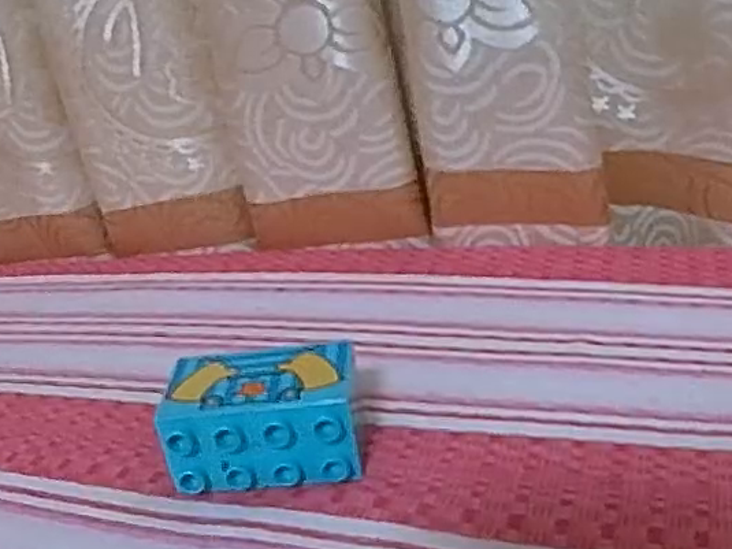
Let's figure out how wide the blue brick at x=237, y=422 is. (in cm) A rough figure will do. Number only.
6
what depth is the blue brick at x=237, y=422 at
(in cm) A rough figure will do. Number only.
26
